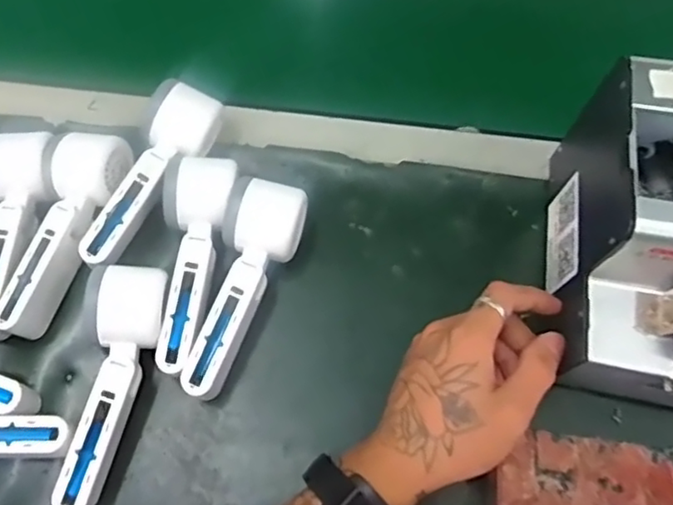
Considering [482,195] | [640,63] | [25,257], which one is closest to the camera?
[640,63]

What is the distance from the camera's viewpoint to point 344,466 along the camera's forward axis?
39.4 cm

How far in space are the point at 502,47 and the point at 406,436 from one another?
0.579 m

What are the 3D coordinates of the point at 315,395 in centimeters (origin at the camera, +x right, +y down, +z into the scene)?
(-1.8, 10.0, 44.9)

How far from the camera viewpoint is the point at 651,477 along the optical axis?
1.335 feet

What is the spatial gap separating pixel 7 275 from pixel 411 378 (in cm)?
30.0

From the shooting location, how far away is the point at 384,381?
45.7 centimetres

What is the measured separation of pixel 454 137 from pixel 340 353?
211mm

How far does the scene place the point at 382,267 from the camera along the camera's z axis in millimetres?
488

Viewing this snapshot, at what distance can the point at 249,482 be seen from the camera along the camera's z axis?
1.416 ft

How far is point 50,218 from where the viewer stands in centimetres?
44.4

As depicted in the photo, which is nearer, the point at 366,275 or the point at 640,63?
the point at 640,63

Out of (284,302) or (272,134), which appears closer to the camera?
(284,302)

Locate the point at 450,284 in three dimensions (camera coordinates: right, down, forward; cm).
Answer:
(8.4, 2.2, 48.9)

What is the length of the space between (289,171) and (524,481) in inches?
10.90

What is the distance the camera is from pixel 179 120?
0.477 meters

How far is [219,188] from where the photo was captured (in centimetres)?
46.3

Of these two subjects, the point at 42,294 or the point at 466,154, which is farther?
the point at 466,154

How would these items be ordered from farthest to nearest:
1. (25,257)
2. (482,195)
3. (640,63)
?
(482,195)
(25,257)
(640,63)

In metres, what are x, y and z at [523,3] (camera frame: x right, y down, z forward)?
(0.219, -0.301, 0.740)

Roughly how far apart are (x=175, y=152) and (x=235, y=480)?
24.6 cm

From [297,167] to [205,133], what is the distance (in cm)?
8.2

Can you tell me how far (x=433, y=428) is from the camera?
0.385 meters
